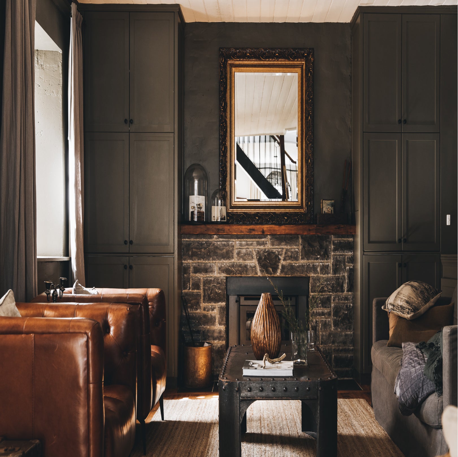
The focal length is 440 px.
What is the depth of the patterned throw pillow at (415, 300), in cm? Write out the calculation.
Edge pixels: (381, 308), (441, 291)
True span ≈ 38.3 cm
Apparent span = √((441 − 381)² + (308 − 291)²) = 62 px
Distance = focal length × true span ÷ apparent span = 440 × 38.3 ÷ 62 = 271.8 cm
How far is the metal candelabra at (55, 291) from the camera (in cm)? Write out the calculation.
Edge pixels: (65, 277), (47, 301)
True span ≈ 16.9 cm
Apparent span = √((65 − 47)² + (301 − 277)²) = 30 px
Distance = focal length × true span ÷ apparent span = 440 × 16.9 ÷ 30 = 247.9 cm
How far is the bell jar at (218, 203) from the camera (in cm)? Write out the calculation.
Edge pixels: (218, 189), (218, 221)
True span ≈ 29.0 cm
Apparent span = 221 − 189 = 32 px
Distance = focal length × true span ÷ apparent span = 440 × 29.0 ÷ 32 = 398.8 cm
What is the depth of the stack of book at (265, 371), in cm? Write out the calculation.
Edge pixels: (242, 367), (293, 369)
True span ≈ 24.0 cm
Apparent span = √((293 − 242)² + (369 − 367)²) = 51 px
Distance = focal length × true span ÷ apparent span = 440 × 24.0 ÷ 51 = 207.1 cm
